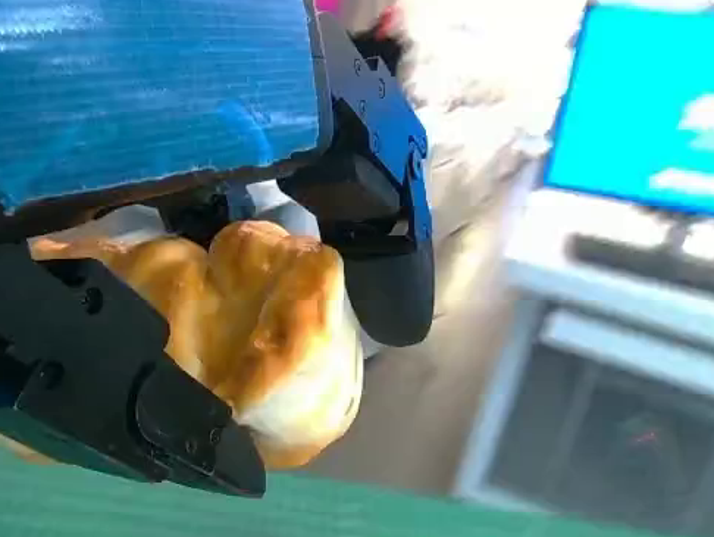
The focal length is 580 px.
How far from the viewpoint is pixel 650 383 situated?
2.997 feet

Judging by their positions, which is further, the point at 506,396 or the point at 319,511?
the point at 506,396

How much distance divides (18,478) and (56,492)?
2.8cm

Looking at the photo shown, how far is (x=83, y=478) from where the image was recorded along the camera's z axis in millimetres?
371

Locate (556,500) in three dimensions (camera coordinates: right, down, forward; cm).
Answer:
(33.8, 39.5, 100.8)

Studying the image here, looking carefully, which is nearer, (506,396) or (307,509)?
(307,509)

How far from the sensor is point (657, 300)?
881mm

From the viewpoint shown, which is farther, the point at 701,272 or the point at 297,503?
the point at 701,272

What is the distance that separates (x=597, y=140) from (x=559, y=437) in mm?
512

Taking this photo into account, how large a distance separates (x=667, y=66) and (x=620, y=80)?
0.07 m

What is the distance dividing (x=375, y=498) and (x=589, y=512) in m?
0.74

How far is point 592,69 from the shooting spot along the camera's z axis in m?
1.01

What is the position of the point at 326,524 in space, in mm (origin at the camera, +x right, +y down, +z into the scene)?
(-20, 170, 386)

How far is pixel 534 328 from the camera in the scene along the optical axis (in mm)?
898

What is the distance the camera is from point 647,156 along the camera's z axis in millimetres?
1019

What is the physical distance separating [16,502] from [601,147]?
1004 millimetres

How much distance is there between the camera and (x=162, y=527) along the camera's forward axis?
1.153 feet

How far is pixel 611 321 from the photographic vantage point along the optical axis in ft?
2.88

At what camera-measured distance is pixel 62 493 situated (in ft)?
1.17

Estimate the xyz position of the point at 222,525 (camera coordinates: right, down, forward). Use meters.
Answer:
(-0.086, 0.164, 0.364)

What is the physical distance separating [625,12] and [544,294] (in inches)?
19.88
